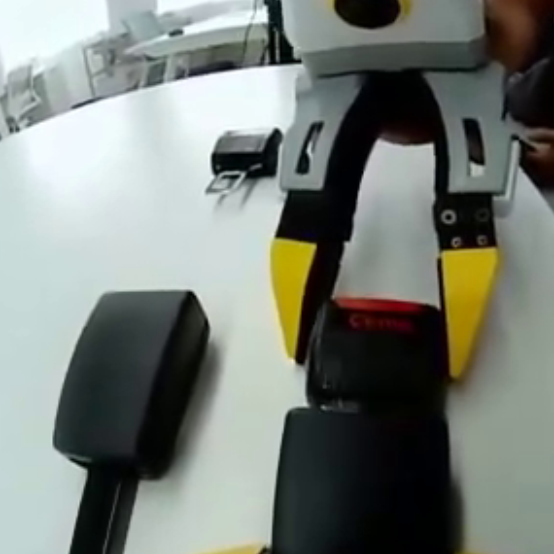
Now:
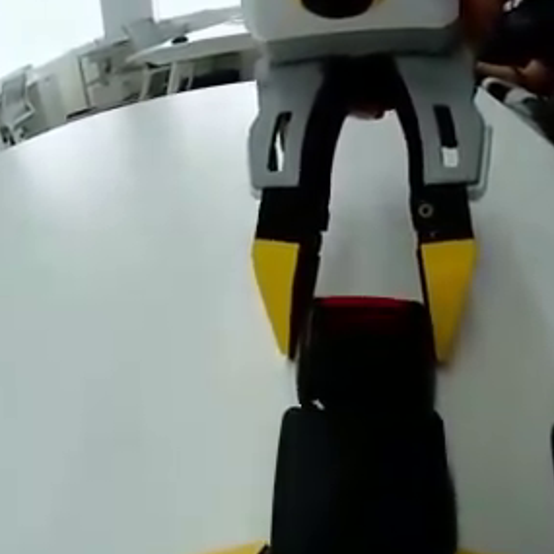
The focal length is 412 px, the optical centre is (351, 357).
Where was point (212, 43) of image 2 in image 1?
[208, 36]
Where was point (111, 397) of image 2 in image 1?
[33, 310]
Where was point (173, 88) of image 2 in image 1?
[170, 77]
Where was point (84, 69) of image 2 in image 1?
[89, 60]
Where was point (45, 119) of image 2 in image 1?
[50, 109]
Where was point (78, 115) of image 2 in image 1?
[82, 105]
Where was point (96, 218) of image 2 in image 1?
[56, 191]
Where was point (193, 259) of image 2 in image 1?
[112, 215]
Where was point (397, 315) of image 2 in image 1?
moved
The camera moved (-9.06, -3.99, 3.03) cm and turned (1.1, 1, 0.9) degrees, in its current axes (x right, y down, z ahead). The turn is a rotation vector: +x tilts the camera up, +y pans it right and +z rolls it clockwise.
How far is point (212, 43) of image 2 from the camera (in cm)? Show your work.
In image 1: (208, 36)
Lens distortion: too large to triangulate
Depth: about 130.8 cm
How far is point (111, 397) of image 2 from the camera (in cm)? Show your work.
In image 1: (33, 310)
Lens distortion: too large to triangulate
Depth: about 16.2 cm
